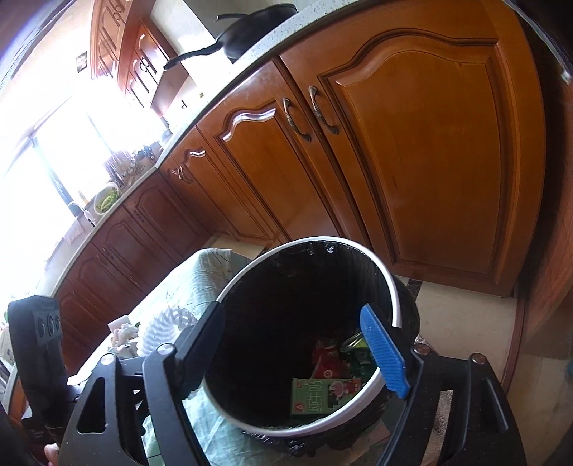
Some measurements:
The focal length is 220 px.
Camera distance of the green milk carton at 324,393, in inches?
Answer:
8.3 in.
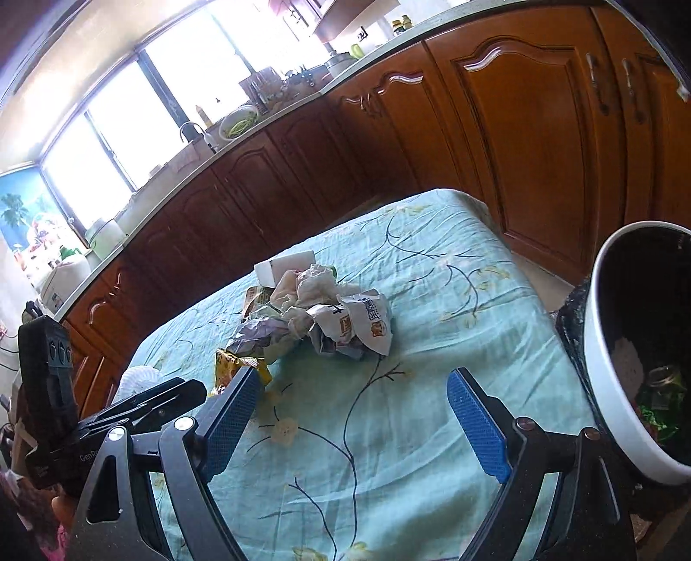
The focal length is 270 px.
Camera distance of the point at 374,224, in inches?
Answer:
13.7 in.
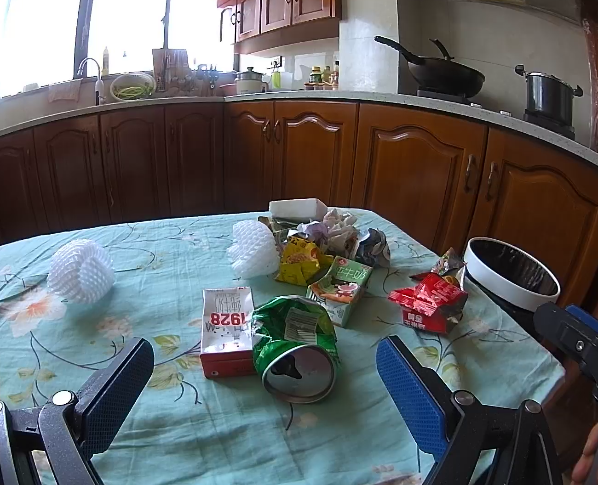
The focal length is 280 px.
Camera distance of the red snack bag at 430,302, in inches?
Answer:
9.6 in.
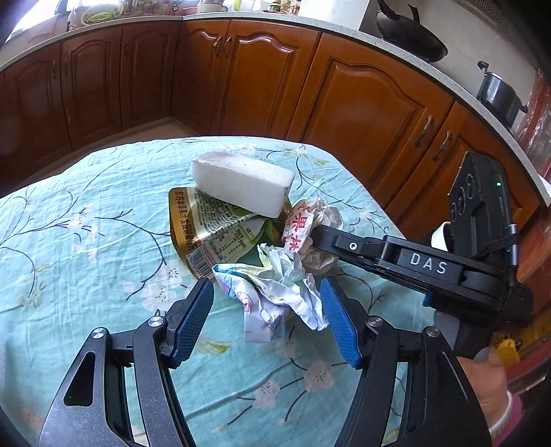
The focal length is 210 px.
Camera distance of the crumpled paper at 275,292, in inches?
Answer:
4.5 in.
